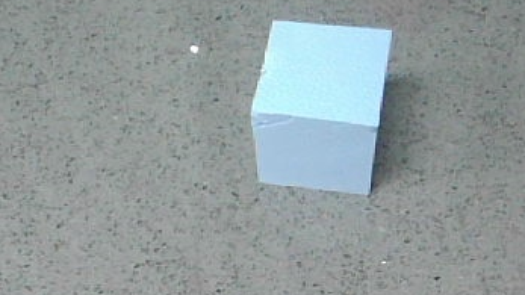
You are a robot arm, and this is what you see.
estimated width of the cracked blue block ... 5.9 cm.
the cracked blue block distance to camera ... 35.0 cm.
